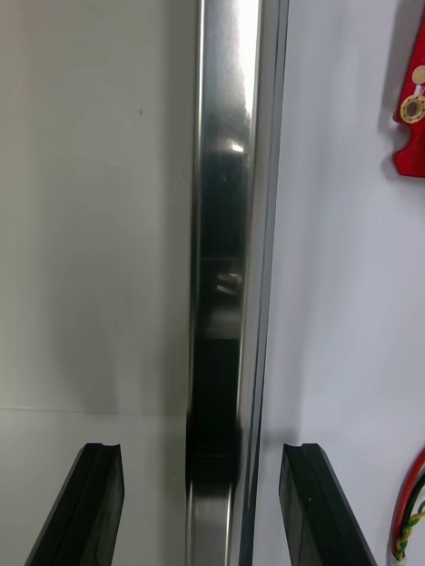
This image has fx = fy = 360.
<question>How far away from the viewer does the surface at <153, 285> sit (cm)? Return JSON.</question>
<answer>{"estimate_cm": 10.0}</answer>
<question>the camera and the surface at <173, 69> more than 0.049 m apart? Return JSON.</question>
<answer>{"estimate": true}</answer>
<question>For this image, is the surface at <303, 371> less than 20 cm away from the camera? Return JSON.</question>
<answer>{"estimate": true}</answer>
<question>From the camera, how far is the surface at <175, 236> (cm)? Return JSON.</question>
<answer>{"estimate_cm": 9.6}</answer>
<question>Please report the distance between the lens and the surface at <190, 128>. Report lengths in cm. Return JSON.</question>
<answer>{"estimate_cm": 8.8}</answer>
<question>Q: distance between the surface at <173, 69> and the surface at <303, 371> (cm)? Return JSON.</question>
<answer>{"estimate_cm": 8.7}</answer>
